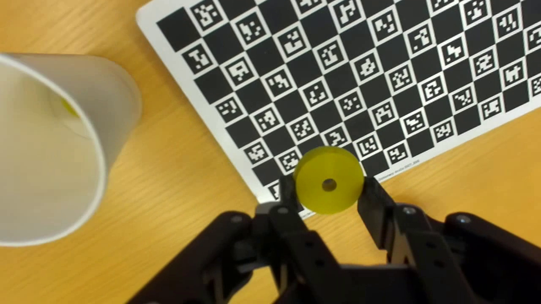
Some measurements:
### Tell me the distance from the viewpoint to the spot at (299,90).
It's 220 mm away.

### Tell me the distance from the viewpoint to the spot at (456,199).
It's 289 mm away.

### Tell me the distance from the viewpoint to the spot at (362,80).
It's 222 mm away.

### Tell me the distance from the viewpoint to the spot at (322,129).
It's 236 mm away.

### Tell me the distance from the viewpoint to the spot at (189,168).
It's 252 mm away.

